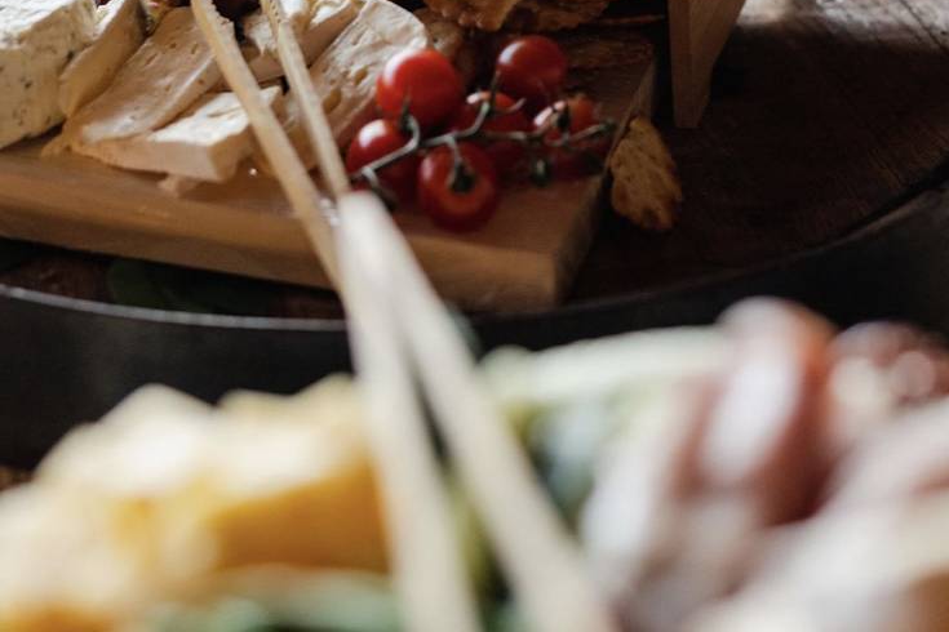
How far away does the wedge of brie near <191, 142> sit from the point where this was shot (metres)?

0.783

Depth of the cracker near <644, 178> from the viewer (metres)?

0.806

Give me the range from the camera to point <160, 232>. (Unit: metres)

0.800

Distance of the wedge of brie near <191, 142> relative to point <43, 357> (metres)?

0.108

